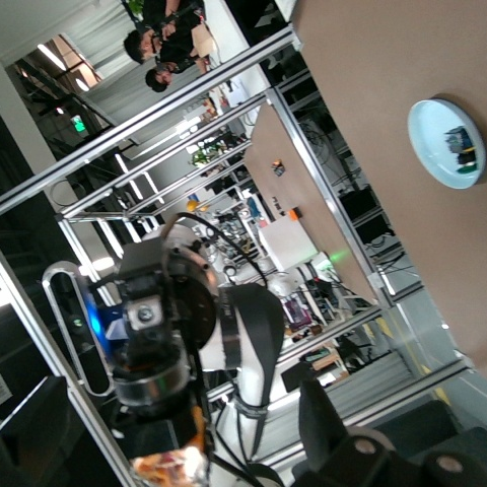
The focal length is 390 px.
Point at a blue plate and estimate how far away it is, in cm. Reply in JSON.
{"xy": [446, 143], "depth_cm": 69.4}
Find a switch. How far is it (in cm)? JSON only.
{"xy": [466, 157], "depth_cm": 67.8}
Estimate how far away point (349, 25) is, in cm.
85.6
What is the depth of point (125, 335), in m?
0.307
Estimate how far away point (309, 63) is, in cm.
116.7
